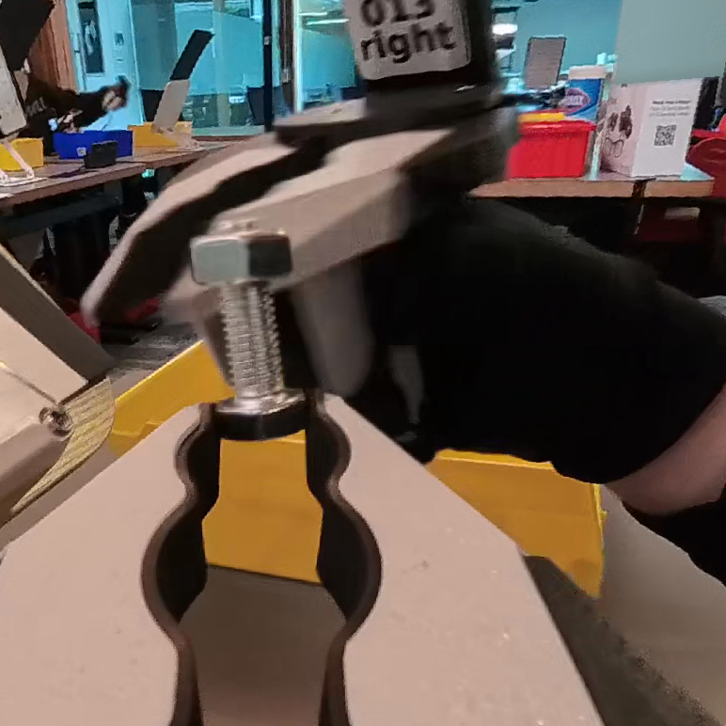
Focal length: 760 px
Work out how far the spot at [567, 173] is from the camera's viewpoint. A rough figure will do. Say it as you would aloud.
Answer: one hundred eighty-three centimetres
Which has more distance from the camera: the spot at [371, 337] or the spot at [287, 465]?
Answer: the spot at [287, 465]
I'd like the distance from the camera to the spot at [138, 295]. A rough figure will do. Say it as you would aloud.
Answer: eighteen centimetres
